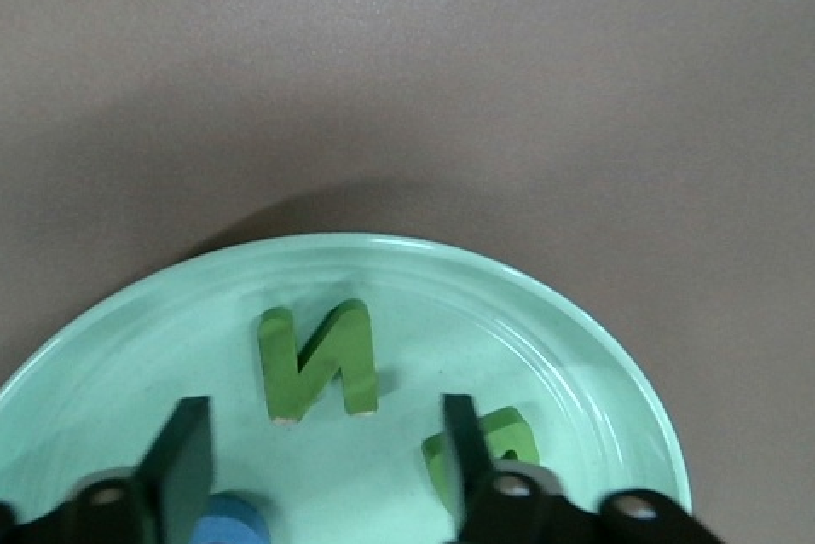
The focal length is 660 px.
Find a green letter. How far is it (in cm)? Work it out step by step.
Location: (340, 348)
Edge pixels: (263, 367), (371, 354)
Apparent size = √((371 - 263)² + (367 - 354)²) = 109 px
Real size ≈ 2.9 cm
Depth = focal length · real size / apparent size = 660 · 2.9 / 109 = 17.6 cm
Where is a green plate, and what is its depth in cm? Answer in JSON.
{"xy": [358, 522], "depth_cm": 19.2}
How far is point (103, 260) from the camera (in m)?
0.172
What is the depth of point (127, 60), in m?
0.163
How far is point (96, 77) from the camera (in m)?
0.163
